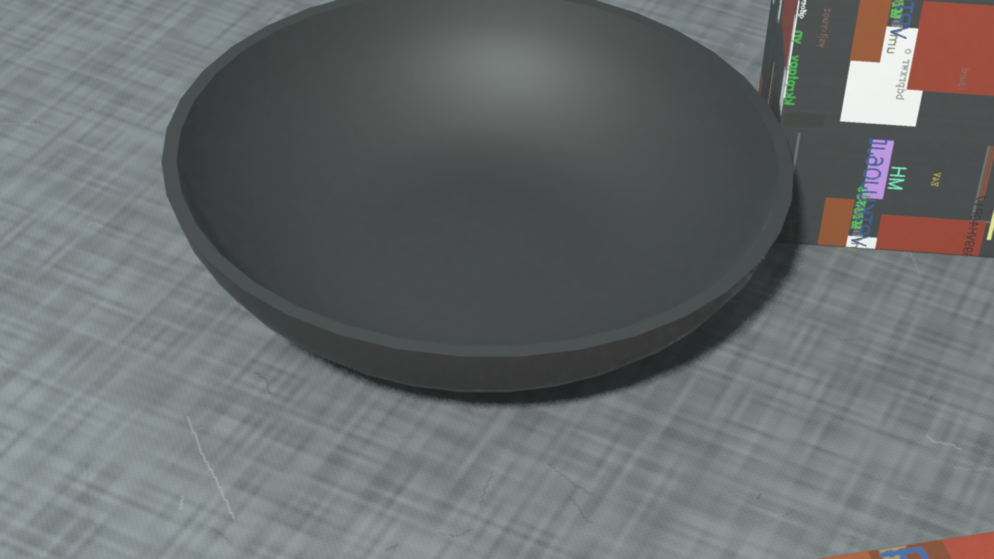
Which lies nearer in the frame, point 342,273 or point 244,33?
point 342,273

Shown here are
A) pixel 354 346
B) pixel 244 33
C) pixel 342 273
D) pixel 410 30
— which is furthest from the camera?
pixel 244 33

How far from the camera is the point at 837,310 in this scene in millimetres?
436

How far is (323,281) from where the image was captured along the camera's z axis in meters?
0.431

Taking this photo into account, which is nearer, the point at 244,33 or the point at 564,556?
the point at 564,556

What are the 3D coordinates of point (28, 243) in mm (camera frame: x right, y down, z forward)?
(-101, -8, 443)

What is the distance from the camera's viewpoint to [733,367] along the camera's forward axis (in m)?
0.420

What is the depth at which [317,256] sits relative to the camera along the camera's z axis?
437 mm

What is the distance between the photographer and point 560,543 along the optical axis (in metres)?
0.381

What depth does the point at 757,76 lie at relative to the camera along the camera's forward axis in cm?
50.4

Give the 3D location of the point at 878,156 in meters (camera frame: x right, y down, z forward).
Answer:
(0.081, -0.026, 0.436)

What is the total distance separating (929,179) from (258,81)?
0.147 m

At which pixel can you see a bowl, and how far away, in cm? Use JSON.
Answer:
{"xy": [477, 186], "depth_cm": 45.8}

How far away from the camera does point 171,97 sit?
48.8 centimetres

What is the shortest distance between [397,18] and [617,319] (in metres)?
0.093

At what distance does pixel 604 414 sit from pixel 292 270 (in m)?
0.073

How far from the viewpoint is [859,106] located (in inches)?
16.85
